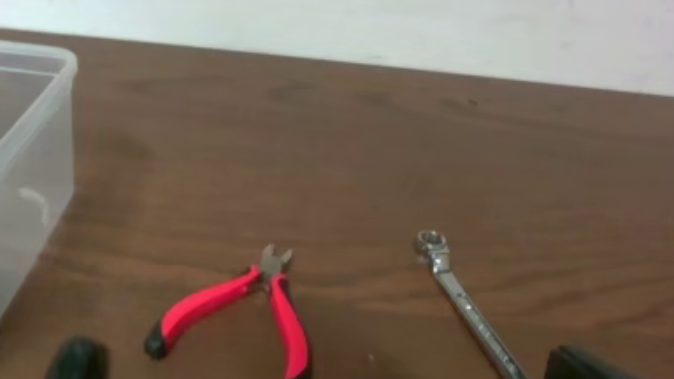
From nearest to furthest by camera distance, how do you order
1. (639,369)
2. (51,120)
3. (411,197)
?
(51,120)
(639,369)
(411,197)

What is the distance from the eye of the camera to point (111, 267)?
1.055 feet

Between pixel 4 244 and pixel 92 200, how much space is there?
0.351 ft

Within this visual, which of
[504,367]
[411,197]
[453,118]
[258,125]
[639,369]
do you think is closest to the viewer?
[504,367]

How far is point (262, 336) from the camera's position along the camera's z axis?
303mm

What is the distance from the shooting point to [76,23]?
0.55 metres

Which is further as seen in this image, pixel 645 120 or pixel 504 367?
pixel 645 120

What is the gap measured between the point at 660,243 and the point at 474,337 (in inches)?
7.37

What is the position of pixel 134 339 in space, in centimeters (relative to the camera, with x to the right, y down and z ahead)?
(-10.5, 7.8, 28.6)

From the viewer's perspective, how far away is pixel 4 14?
1.775 ft

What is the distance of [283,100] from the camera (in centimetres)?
51.7

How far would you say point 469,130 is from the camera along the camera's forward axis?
1.715 ft

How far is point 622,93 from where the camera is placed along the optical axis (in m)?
0.64

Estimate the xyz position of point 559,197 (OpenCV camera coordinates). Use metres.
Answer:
(0.168, 0.006, 0.460)

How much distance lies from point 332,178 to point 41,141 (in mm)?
214

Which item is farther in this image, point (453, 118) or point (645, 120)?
point (645, 120)

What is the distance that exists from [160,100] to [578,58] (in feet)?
1.37

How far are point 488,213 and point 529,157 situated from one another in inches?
4.01

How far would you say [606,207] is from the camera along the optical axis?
457mm

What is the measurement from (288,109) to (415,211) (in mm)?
159

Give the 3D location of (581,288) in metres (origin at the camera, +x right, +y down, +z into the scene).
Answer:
(0.152, 0.062, 0.379)

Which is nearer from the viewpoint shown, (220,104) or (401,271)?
(401,271)

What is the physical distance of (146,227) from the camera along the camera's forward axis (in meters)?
0.35
